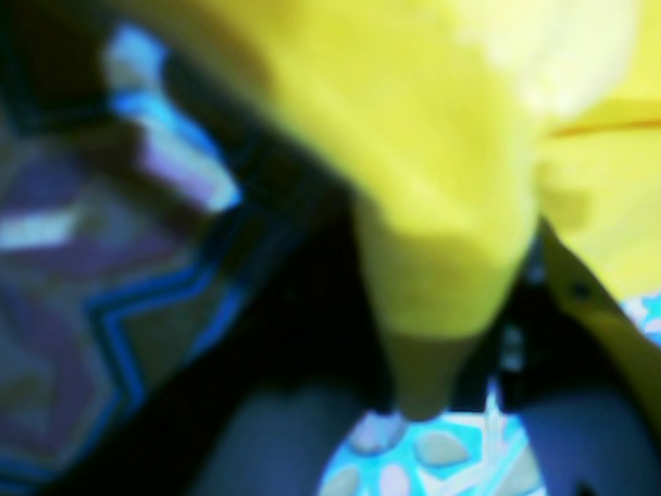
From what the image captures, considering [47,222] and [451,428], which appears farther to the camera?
[451,428]

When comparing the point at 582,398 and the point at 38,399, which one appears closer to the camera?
the point at 582,398

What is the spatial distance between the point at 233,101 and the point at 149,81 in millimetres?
14

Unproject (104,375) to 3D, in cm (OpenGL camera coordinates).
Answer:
(-4.1, -2.4, -12.2)

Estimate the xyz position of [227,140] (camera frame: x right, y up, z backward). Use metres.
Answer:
(-0.018, 0.019, -0.111)

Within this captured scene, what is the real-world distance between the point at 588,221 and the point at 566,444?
0.060 meters

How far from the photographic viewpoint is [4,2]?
98mm

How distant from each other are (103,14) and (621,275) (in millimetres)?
120

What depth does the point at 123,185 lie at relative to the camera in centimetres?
11.1

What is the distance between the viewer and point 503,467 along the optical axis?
16.4cm

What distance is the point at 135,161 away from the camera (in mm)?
110

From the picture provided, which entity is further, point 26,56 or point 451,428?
point 451,428

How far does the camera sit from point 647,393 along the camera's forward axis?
63 millimetres

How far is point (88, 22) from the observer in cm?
9.9

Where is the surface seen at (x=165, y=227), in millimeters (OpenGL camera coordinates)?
(-29, 4, -116)

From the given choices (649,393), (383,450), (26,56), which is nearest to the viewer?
(649,393)

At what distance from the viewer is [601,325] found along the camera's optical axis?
7.6 centimetres

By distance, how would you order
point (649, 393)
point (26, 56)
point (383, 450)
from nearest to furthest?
point (649, 393) → point (26, 56) → point (383, 450)

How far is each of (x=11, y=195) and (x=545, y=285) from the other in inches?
3.44

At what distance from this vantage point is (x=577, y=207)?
4.82 inches

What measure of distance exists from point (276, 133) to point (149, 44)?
0.078 feet

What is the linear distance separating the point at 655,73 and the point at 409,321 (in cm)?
8.4

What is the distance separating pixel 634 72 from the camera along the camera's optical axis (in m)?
0.121
